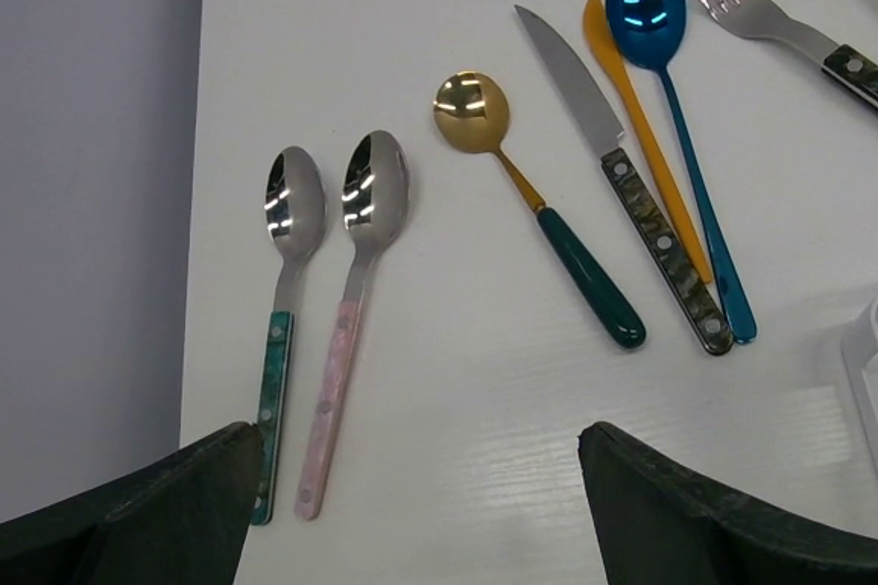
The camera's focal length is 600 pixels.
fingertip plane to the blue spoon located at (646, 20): 246 mm
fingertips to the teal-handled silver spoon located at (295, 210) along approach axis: 197 mm
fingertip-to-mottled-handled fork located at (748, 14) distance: 297 mm
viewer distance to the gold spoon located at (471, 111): 320 mm
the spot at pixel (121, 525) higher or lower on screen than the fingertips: lower
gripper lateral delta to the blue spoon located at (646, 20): right by 113 mm
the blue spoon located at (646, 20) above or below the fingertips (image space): above
